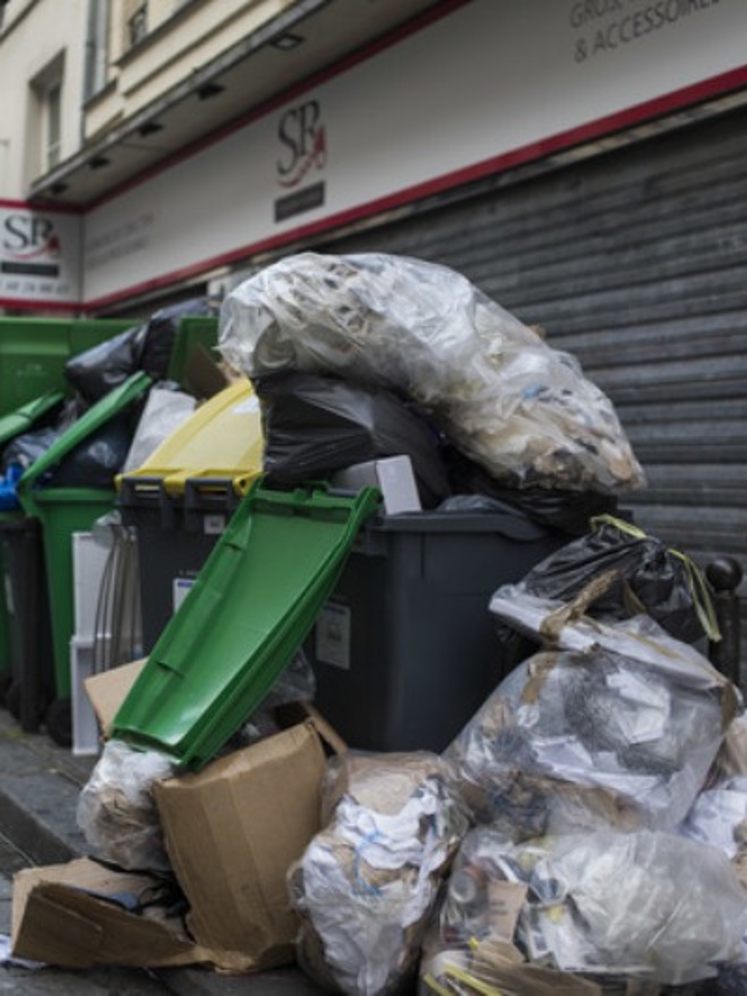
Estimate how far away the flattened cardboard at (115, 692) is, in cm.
423.6
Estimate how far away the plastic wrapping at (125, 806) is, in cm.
354.9
